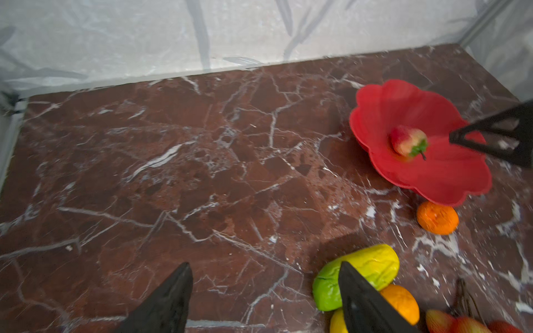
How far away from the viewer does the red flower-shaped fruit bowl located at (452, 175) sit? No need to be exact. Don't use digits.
fourteen inches
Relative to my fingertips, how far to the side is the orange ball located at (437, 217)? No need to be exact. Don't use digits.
right: eleven inches
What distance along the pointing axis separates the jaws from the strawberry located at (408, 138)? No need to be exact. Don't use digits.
ten inches
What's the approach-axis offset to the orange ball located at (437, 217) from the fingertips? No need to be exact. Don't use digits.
six inches
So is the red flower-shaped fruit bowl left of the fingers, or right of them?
right
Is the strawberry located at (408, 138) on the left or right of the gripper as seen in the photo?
right
